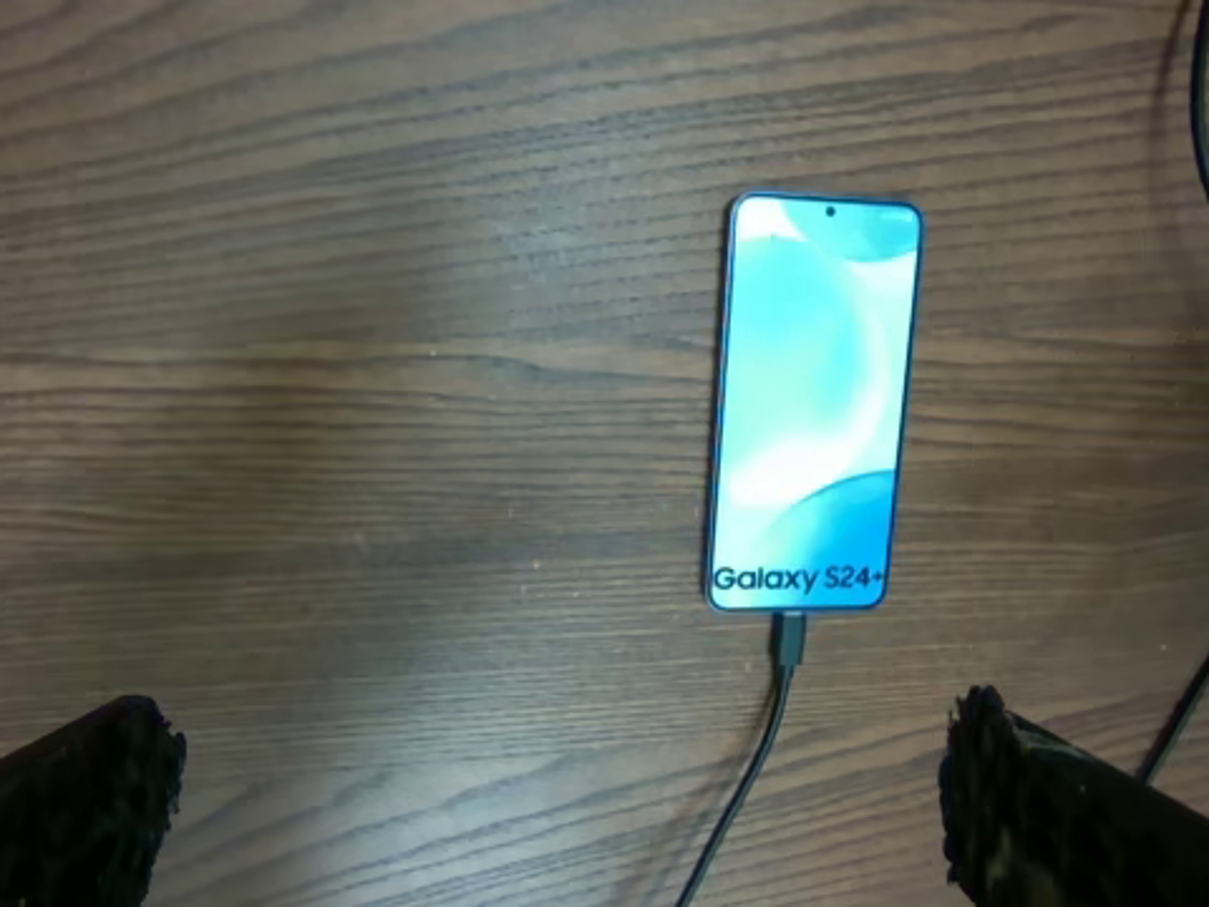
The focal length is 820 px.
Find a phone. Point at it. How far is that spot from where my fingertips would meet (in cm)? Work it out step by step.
Where the fingertips would meet: at (563, 744), depth ≈ 9.5 cm
Phone: at (824, 253), depth ≈ 30.0 cm
Ahead = object depth - fingertip depth = 30.0 - 9.5 = 20.5 cm
Right of the fingertips ≈ 9.4 cm
Down from the fingertips ≈ -10.8 cm
Total distance = sqrt(ahead^2 + right^2 + down^2) = sqrt(20.5^2 + 9.4^2 + (-10.8)^2) = 25.0 cm
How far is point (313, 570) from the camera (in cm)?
29.8
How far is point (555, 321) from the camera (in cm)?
29.7
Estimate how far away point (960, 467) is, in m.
0.333
